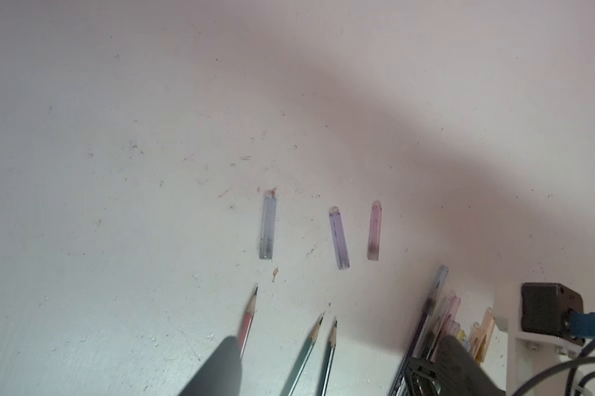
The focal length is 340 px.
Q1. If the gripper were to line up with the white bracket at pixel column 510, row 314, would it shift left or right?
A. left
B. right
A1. B

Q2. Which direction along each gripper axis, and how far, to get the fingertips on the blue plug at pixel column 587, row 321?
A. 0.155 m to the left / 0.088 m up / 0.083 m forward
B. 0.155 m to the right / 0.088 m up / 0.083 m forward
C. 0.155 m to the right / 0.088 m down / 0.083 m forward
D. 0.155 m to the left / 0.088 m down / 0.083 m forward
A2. C

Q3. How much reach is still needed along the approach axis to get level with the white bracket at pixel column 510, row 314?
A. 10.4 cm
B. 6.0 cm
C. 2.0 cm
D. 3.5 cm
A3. A

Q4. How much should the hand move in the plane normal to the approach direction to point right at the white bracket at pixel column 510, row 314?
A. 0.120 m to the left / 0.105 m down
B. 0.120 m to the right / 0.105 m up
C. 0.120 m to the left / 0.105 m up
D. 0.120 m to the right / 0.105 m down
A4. D

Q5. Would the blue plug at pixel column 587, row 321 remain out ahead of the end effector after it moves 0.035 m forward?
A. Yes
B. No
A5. A

